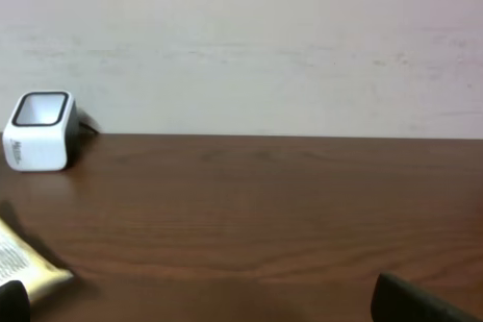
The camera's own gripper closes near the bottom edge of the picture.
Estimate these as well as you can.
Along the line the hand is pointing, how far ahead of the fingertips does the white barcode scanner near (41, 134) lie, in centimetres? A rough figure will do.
38 cm

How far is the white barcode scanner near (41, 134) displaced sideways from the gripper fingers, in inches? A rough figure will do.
Left: 8 in

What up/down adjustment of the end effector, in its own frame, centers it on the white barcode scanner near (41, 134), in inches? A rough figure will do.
Down: 2 in

